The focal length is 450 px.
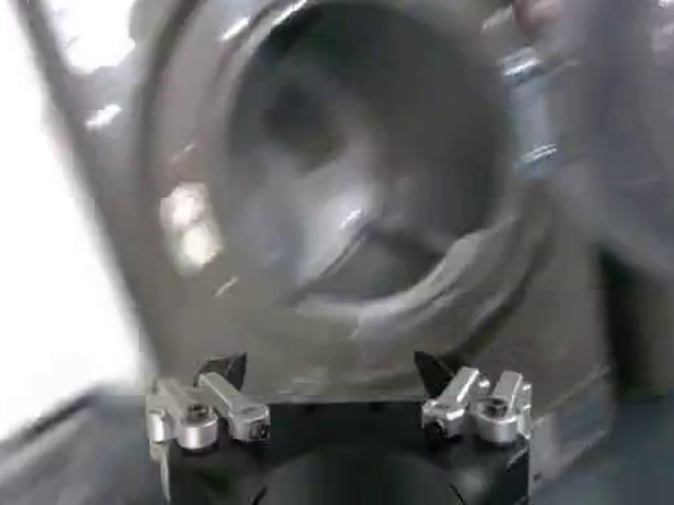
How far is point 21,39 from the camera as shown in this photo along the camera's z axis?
1.367ft

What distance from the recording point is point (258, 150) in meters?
0.529

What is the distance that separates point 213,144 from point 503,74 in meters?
0.357

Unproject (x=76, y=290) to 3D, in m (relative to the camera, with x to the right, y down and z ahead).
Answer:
(-0.290, 0.042, 0.488)

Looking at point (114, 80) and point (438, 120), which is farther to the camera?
point (438, 120)

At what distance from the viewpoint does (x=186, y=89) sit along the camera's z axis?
1.426ft

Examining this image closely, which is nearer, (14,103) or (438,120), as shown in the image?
(14,103)

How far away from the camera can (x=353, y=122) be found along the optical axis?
585 millimetres

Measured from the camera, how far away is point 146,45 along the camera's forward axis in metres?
0.430

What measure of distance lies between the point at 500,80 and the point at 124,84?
42.5 cm

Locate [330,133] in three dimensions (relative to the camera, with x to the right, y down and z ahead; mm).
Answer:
(-9, -150, 577)

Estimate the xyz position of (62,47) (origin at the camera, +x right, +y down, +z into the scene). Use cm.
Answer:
(-25.4, -19.0, 40.7)

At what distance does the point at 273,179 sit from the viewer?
558 mm

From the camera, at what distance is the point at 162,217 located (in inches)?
18.50

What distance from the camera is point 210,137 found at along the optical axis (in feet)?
1.474

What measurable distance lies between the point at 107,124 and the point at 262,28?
7.10 inches

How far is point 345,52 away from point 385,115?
0.320 ft

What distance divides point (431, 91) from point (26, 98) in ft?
1.501

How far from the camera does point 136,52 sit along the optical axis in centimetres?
42.8

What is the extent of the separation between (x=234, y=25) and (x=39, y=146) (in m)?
0.232
